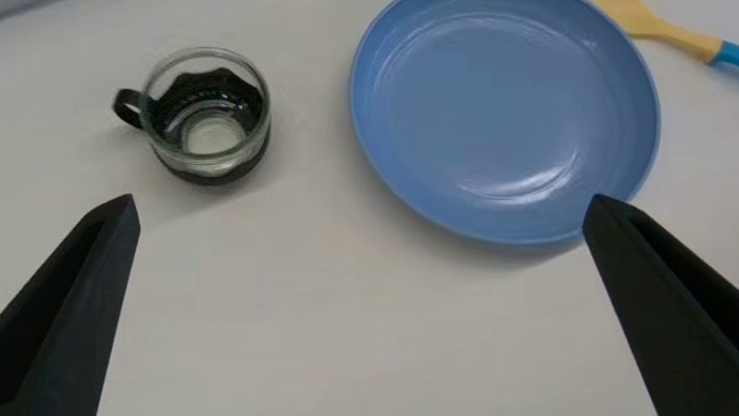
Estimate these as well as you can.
(1) How far away does the spoon at pixel 706,43 sit from the point where this was shot?
Solution: 0.445 m
(2) How far away does the spot at 162,411 sit from the point where this was shot?
Solution: 0.326 m
(3) How far away does the spot at 532,336 sit from the point where this was shot?
Solution: 0.362 m
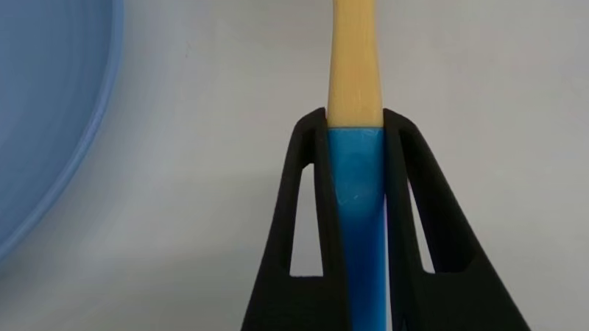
(4) How far away does the spoon at pixel 354,24 sit from the point where this was shot?
Solution: 0.117 m
(5) How far away does the spot at 522,78 sit from the point where this was shot?
Solution: 0.201 m
(6) How far away does the spot at 508,199 sit from the point where this was shot?
Solution: 0.188 m
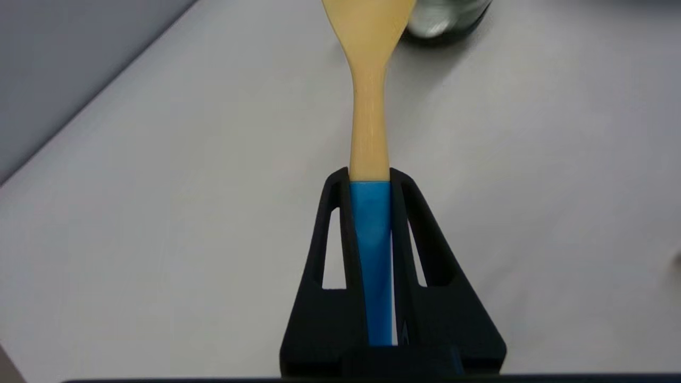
(7) How far away does the jar at pixel 447,18 sit from the point where this was shot?
Solution: 0.209 m
(8) How far away does the spot at 559,86 sit from the point where this was shot?
Solution: 0.231 m
(9) How far away does the spot at 266,301 sit from the point where this was shot?
Solution: 0.221 m
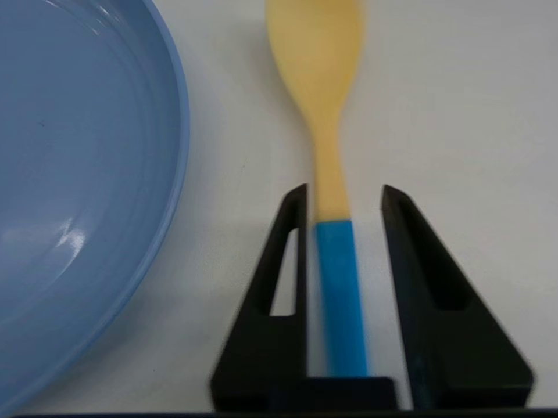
(10) How far away does the counter at pixel 523,144 sit from the point where this was shot?
Solution: 0.173 m
(11) How far away does the blue plate at pixel 58,173 sit from the point where this was shot?
Solution: 0.151 m
(12) How far away does the spoon at pixel 324,133 sit from the point where this was shot?
Solution: 0.136 m
